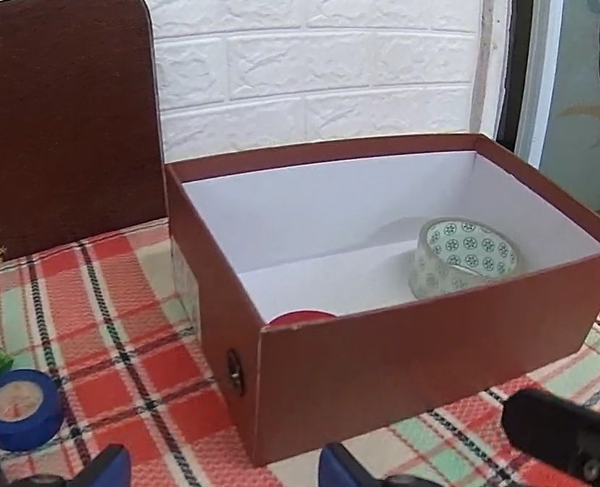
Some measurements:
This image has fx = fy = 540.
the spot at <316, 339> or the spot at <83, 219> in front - The spot at <316, 339>
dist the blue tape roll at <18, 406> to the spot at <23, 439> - 0.9 in
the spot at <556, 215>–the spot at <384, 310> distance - 9.2 in
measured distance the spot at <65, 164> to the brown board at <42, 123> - 1.9 in
